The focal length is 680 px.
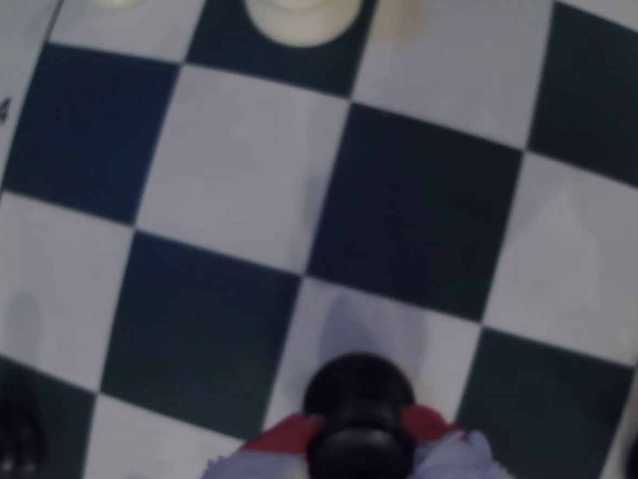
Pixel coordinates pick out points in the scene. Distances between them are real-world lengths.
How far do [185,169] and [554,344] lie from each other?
82 mm

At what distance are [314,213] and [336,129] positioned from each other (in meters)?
0.017

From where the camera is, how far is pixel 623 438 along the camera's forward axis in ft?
0.412

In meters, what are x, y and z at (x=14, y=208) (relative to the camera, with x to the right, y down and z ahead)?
(-0.067, -0.008, 0.135)

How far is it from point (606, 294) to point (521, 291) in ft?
0.061

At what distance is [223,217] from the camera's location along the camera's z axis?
131mm

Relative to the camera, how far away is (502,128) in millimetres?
128

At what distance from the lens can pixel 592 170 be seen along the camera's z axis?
12.7cm

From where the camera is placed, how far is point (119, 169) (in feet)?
0.437

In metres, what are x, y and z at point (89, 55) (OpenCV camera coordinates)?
(-0.050, -0.041, 0.134)

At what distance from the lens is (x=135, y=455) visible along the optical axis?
5.20 inches

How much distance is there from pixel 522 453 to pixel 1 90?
14.0 cm

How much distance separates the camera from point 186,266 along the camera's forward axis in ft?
0.432

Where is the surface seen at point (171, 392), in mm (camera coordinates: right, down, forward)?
(-30, 31, 132)

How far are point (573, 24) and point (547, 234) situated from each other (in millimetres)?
46

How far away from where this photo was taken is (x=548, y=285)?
0.127 meters

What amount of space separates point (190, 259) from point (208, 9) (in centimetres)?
5.3

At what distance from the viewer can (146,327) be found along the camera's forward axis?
5.21 inches
